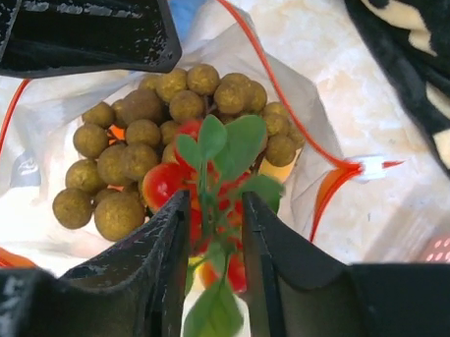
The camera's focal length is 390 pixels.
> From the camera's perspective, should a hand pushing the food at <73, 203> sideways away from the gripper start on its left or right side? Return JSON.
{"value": "right"}
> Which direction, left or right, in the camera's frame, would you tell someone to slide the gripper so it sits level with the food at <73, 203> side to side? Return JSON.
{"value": "left"}
